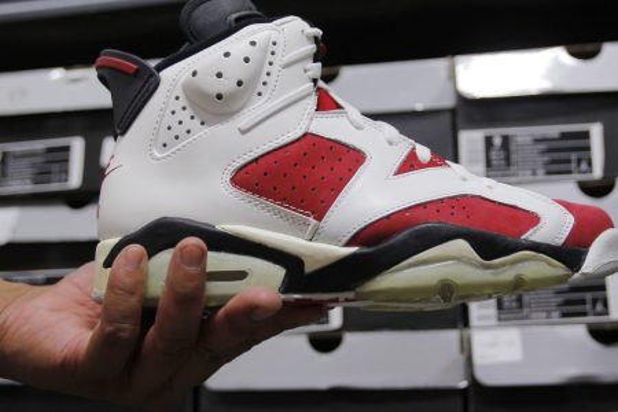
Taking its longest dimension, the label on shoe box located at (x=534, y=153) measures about 11.3 centimetres.
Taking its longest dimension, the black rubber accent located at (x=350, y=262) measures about 26.6 centimetres.
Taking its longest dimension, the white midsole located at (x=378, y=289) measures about 26.5 centimetres.
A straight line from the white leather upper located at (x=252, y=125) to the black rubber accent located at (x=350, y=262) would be 9.7 centimetres long.
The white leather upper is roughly 11.9 centimetres across.
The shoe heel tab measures 3.0 centimetres across.
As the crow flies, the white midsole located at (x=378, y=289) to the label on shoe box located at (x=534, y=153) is 30.9 centimetres.
